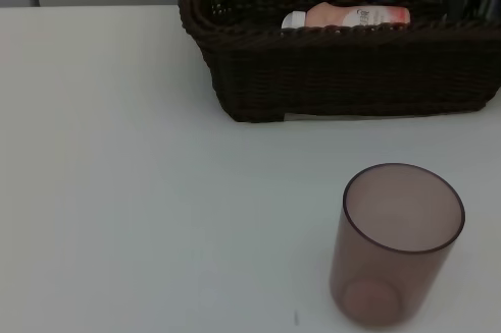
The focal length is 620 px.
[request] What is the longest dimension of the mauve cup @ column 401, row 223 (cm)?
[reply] 10.4
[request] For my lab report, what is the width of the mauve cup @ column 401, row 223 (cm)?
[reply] 6.4
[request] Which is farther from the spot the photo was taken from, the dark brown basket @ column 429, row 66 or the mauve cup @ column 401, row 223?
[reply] dark brown basket
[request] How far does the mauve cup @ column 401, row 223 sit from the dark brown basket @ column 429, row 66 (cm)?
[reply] 16.5
